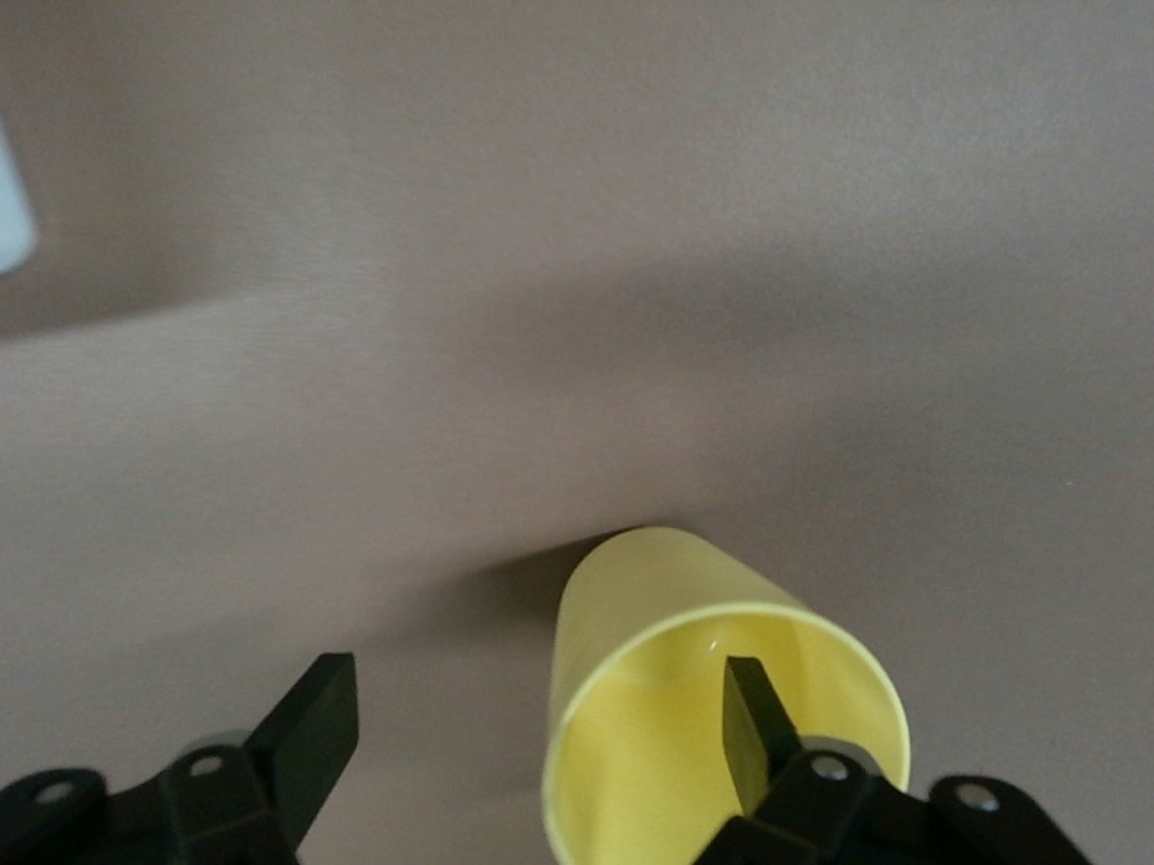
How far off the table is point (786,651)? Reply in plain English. It's 37 mm up.
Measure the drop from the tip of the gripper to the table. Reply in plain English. I'd estimate 51 mm.
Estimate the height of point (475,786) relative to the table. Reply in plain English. It's 0 mm up.
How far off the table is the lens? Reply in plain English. It's 202 mm up.
